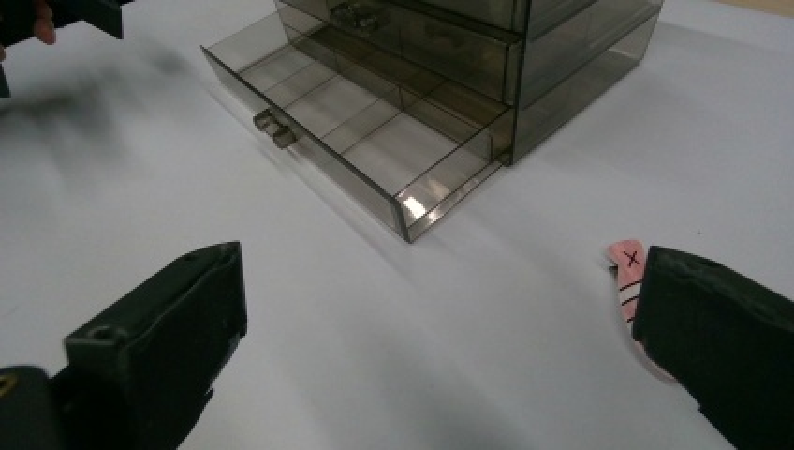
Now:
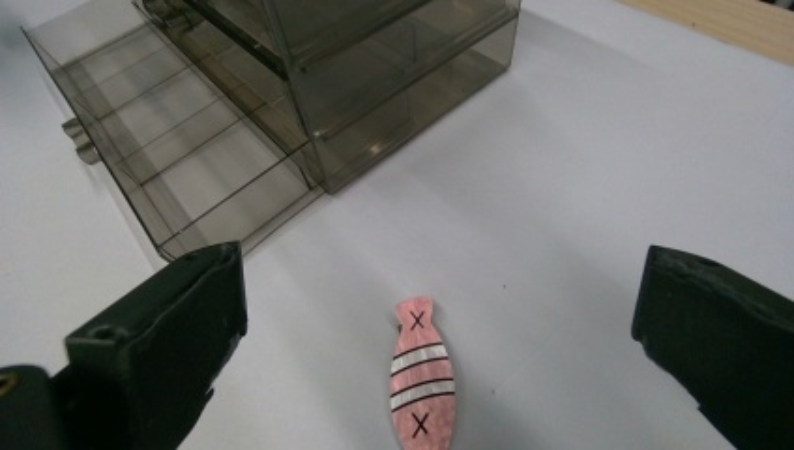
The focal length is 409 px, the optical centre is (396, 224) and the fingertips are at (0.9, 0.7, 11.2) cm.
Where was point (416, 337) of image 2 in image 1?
[635, 273]
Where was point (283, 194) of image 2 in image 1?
[468, 166]
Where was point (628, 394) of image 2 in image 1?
out of view
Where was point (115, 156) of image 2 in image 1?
[309, 136]
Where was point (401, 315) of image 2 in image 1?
[615, 256]
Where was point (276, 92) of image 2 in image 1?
[469, 71]
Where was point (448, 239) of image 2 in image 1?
[630, 197]
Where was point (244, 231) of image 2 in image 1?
[441, 195]
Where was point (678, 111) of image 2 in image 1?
out of view
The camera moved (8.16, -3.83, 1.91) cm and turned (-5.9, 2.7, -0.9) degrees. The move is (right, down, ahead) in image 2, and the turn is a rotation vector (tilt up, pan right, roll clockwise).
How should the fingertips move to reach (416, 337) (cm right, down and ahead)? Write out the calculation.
Same point in image 1: (635, 273)
Lens distortion: small
With the camera's turn undone = (635, 273) rotated by (5.9, -2.7, 0.9) degrees = (608, 233)
Disparity in x = 608 - 416 = 192 px
Pixels from centre = 608 - 396 = 212 px
Depth = (focal length × move right - pixels from centre × move ahead) / disparity = (409 × 8.16 - 212 × 1.91) / 192 = (3337.44 - 404.92) / 192 = 2932.52 / 192 = 15.3 cm
Right of the camera = (x - centre x) × depth / focal length = (416 - 396) × 15.3 / 409 = 0.7 cm
Down from the camera = (y - centre y) × depth / focal length = (337 - 224) × 15.3 / 409 = 4.2 cm
From the fingertips = (right, down, depth) - fingertips = (0.7, 4.2, 15.3) - (0.9, 0.7, 11.2) = (-0.2, 3.5, 4.1) cm
Is that point where the fingertips would close? no
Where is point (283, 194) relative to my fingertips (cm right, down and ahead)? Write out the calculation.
Same point in image 1: (468, 166)
Lens distortion: small
With the camera's turn undone = (468, 166) rotated by (5.9, -2.7, 0.9) degrees = (451, 124)
Disparity in x = 451 - 283 = 168 px
Pixels from centre = 451 - 396 = 55 px
Depth = (focal length × move right - pixels from centre × move ahead) / disparity = (409 × 8.16 - 55 × 1.91) / 168 = (3337.44 - 105.05) / 168 = 3232.39 / 168 = 19.2 cm
Right of the camera = (x - centre x) × depth / focal length = (283 - 396) × 19.2 / 409 = -5.3 cm
Down from the camera = (y - centre y) × depth / focal length = (194 - 224) × 19.2 / 409 = -1.4 cm
From the fingertips = (right, down, depth) - fingertips = (-5.3, -1.4, 19.2) - (0.9, 0.7, 11.2) = (-6.2, -2.1, 8.0) cm
Is that point where the fingertips would close? no
